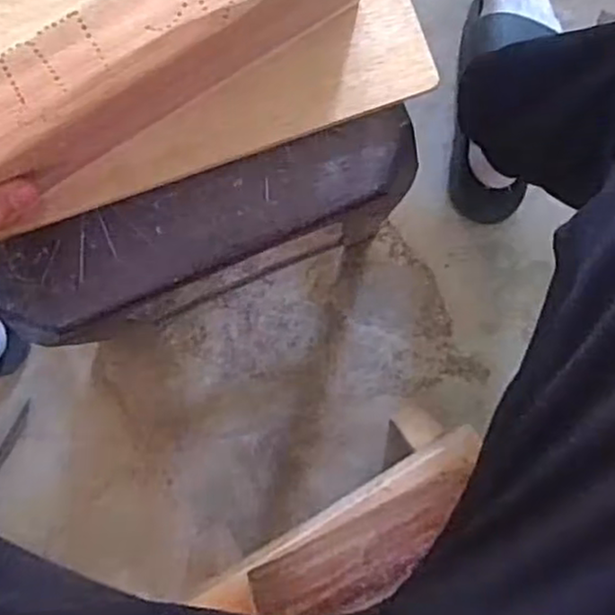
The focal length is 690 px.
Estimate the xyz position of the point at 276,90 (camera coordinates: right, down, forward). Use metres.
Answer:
(-0.017, -0.117, 0.357)

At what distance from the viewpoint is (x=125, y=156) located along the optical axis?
0.352 meters

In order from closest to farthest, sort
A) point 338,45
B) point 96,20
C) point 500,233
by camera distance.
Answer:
1. point 96,20
2. point 338,45
3. point 500,233

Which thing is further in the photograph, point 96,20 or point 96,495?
point 96,495

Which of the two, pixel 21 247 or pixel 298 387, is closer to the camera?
pixel 21 247

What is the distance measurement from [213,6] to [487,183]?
1.991 ft

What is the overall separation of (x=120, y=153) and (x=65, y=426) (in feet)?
1.843

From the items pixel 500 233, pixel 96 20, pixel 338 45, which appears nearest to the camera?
pixel 96 20

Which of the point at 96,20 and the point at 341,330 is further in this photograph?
the point at 341,330

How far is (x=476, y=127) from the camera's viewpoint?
0.717 meters

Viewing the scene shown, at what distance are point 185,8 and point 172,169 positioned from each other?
0.118 metres

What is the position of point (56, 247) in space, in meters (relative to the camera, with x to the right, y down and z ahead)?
(-0.139, -0.034, 0.370)

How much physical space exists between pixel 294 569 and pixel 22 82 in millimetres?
502

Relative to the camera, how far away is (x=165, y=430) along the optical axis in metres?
0.837

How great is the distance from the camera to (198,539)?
84.4cm

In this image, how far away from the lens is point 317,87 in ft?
1.181

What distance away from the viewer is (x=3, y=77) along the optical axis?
253 mm

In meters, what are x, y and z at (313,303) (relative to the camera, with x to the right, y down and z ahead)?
(0.004, -0.009, 0.834)

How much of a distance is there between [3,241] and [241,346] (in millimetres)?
479

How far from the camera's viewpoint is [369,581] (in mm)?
582

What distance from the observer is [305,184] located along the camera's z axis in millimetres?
379

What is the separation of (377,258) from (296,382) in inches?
6.83

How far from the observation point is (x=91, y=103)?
262mm
